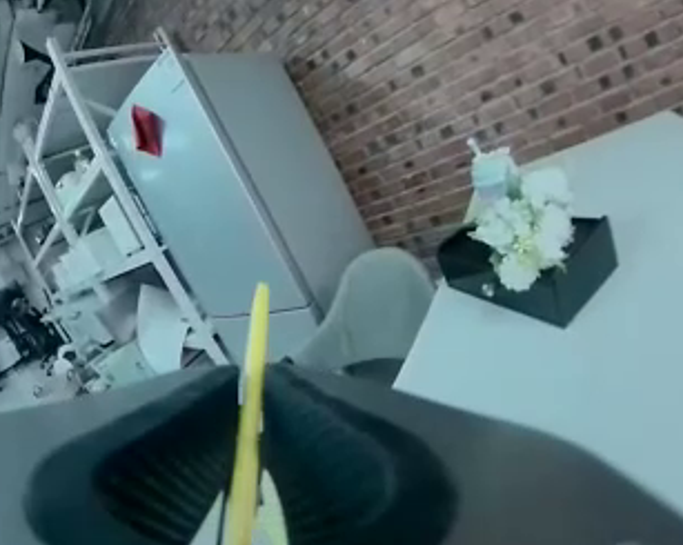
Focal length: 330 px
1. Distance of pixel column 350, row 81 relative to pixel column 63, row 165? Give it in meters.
About 1.955 meters.
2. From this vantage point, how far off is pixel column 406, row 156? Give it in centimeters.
About 125.7 centimeters.
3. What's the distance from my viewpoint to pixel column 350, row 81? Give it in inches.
About 45.9 inches.
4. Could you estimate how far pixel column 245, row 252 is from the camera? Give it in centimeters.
About 99.0 centimeters.
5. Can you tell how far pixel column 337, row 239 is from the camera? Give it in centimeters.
About 120.3 centimeters.
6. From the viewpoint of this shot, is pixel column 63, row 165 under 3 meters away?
Yes.
